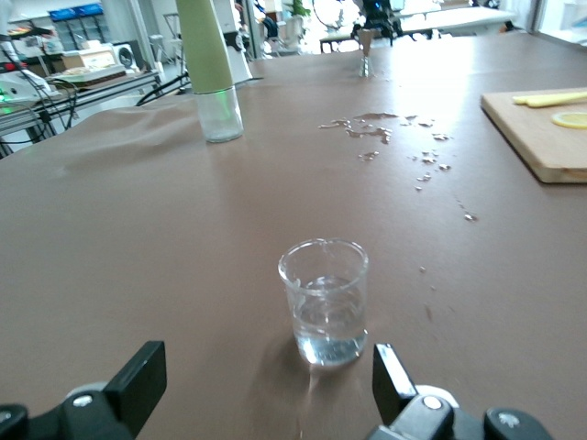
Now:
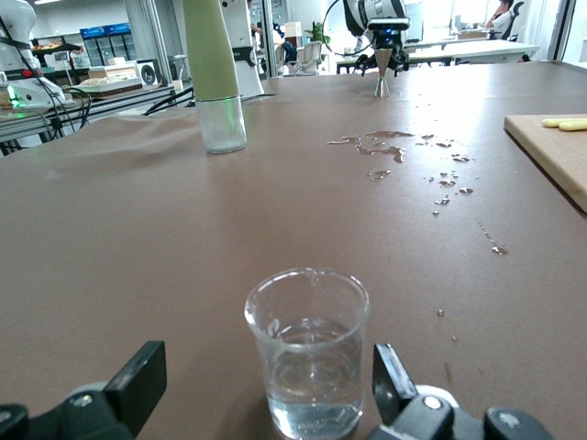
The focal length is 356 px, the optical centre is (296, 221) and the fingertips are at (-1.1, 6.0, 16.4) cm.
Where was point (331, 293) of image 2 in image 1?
[338, 257]
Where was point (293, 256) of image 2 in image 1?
[297, 234]
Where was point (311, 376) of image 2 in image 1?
[326, 317]
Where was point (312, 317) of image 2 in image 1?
[325, 275]
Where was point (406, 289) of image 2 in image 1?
[395, 253]
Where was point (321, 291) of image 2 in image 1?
[331, 256]
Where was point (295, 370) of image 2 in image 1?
[316, 311]
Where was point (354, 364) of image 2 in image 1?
[357, 306]
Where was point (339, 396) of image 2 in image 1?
[347, 332]
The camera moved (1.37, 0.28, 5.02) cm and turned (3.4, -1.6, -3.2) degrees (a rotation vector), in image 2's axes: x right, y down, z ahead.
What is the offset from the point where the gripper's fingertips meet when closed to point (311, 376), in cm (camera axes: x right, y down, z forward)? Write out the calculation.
Same point in image 1: (326, 317)
Lens distortion: small
With the camera's turn undone = (326, 317) rotated by (-3.4, 1.6, 3.2) degrees = (331, 342)
Parallax in y = 342 - 376 = -34 px
Pixels from centre = 342 - 221 = 121 px
Depth = (focal length * move down - pixels from centre * move ahead) / parallax = (356 * 0.28 - 121 * 5.02) / (-34) = (99.68 - 607.42) / (-34) = -507.74 / (-34) = 14.9 cm
Right of the camera = (x - centre x) * depth / focal length = (311 - 296) * 14.9 / 356 = 0.6 cm
Down from the camera = (y - centre y) * depth / focal length = (376 - 221) * 14.9 / 356 = 6.5 cm
From the fingertips = (right, down, depth) - fingertips = (0.6, 6.5, 14.9) - (-1.1, 6.0, 16.4) = (1.7, 0.5, -1.5) cm
Is that point where the fingertips would close? yes
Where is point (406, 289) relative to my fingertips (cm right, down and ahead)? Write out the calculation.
Same point in image 1: (395, 253)
Lens distortion: small
With the camera's turn undone = (395, 253) rotated by (-3.4, 1.6, 3.2) degrees = (404, 281)
Parallax in y = 281 - 289 = -8 px, too small to triangulate
Depth by eye ~ 23.6 cm
Right of the camera = (x - centre x) * depth / focal length = (406 - 296) * 23.6 / 356 = 7.3 cm
Down from the camera = (y - centre y) * depth / focal length = (289 - 221) * 23.6 / 356 = 4.5 cm
From the fingertips = (right, down, depth) - fingertips = (7.3, 4.5, 23.6) - (-1.1, 6.0, 16.4) = (8.4, -1.5, 7.2) cm
Is that point where the fingertips would close? no
